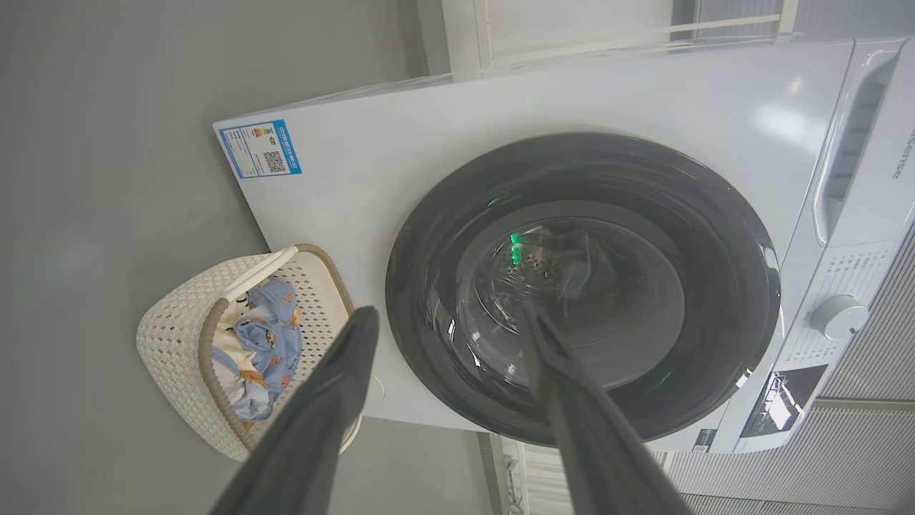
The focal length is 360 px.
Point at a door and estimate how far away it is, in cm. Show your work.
Pixel: (429, 235)
Edge pixels: (386, 301), (773, 274)
Span in the image = √((773 − 386)² + (301 − 274)²) = 388 px
Actual span ≈ 44.4 cm
Depth = focal length × actual span / span in the image = 360 × 44.4 / 388 = 41.2 cm
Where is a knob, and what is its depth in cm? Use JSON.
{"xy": [837, 316], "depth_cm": 38.4}
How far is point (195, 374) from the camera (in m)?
0.336
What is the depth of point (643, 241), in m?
0.414
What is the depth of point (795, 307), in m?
0.395
